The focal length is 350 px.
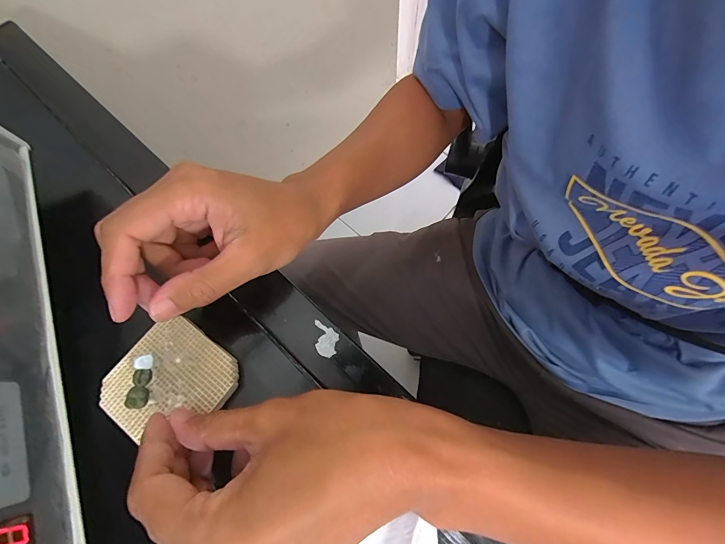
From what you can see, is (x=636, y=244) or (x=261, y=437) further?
(x=636, y=244)

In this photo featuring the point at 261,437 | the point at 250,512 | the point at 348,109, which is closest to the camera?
the point at 250,512

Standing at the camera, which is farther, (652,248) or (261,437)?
(652,248)

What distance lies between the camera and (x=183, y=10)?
1.740 feet

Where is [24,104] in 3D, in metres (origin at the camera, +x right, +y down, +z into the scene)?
(-0.353, -0.175, 0.369)

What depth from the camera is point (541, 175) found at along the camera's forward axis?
0.283m

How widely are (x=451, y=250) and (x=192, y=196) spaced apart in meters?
0.371

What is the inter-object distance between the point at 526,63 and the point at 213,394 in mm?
287

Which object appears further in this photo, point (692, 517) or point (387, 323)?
point (387, 323)

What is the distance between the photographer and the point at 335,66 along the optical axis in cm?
85.9

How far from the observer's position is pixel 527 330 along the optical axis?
39.6 centimetres

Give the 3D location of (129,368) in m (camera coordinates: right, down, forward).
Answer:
(-0.142, 0.059, 0.215)

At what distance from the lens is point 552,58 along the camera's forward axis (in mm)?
220

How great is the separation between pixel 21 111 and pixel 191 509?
462mm

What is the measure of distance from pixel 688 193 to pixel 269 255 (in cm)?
23.0

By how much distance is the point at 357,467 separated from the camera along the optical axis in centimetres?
14.3

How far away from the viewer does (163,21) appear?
524 millimetres

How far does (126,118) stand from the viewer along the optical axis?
0.592 meters

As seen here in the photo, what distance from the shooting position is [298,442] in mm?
146

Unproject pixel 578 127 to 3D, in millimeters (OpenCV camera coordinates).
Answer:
(138, -92, 224)

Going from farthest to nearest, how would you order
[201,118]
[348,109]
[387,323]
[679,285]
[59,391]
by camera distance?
[348,109]
[201,118]
[387,323]
[679,285]
[59,391]

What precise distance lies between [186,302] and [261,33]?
677 mm

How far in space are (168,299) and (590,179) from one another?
0.886ft
